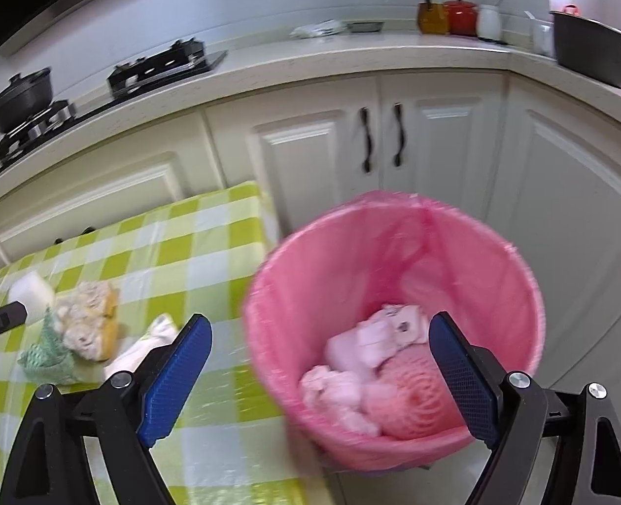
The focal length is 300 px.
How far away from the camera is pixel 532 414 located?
0.171 feet

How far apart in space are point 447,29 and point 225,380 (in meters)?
0.93

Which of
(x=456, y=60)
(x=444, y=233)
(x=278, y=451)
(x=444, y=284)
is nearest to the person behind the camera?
(x=278, y=451)

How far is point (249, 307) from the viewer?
22.7 centimetres

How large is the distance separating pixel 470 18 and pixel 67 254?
3.792 ft

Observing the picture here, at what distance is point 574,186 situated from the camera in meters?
0.38

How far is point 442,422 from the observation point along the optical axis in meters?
0.22

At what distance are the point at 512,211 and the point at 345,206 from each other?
519 millimetres

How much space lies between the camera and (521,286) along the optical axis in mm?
207

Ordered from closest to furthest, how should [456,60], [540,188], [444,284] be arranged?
[444,284] < [456,60] < [540,188]

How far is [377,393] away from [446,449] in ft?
0.41

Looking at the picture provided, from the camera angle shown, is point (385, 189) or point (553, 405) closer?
point (553, 405)

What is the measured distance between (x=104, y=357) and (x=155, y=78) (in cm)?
55.2

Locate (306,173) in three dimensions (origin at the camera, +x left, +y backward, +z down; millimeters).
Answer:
(7, -539, -142)

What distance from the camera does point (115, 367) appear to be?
8.69 inches

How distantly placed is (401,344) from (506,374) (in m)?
0.28

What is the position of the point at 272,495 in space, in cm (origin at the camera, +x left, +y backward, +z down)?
(3.1, -17.9, 18.9)

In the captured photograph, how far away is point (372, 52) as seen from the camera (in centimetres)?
37.9

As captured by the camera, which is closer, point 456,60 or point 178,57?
point 456,60

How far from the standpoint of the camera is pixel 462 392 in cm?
8.0

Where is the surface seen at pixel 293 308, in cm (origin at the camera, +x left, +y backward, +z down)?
(1.6, -29.8, 5.6)

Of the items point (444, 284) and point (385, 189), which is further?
point (385, 189)

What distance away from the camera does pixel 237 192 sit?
493 mm
